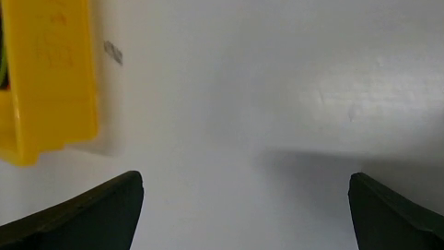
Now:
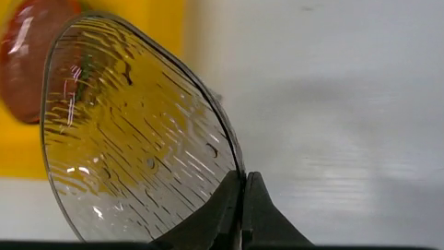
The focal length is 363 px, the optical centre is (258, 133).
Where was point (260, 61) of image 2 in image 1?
[146, 5]
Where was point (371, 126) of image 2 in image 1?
[252, 95]
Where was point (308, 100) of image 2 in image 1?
[190, 56]
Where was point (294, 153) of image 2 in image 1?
[182, 127]
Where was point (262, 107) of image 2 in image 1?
[153, 67]
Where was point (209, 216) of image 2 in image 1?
on the gripper
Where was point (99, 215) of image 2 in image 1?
out of view
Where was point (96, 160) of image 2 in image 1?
out of view
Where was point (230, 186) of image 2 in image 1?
on the gripper
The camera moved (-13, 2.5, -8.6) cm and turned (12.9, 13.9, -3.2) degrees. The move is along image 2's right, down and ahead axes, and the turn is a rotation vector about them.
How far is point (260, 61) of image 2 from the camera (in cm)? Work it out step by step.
Match in image 1: (146, 5)
Lens distortion: small
Corrected for the turn = (146, 5) rotated by (-12.9, -13.9, 3.2) degrees = (55, 74)
Shift in x = 55 - 260 = -205 px
Pixels from centre = 55 - 258 = -203 px
Depth = (focal length * move right - pixels from centre * move ahead) / shift = (363 * (-13) - (-203) * (-8.6)) / (-205) = (-4719 - 1745.8) / (-205) = -6464.8 / (-205) = 31.5 cm
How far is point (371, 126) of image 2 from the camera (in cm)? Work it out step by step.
Match in image 1: (252, 95)
Lens distortion: small
Corrected for the turn = (252, 95) rotated by (-12.9, -13.9, 3.2) degrees = (161, 175)
Shift in x = 161 - 371 = -210 px
Pixels from centre = 161 - 258 = -97 px
Depth = (focal length * move right - pixels from centre * move ahead) / shift = (363 * (-13) - (-97) * (-8.6)) / (-210) = (-4719 - 834.2) / (-210) = -5553.2 / (-210) = 26.4 cm
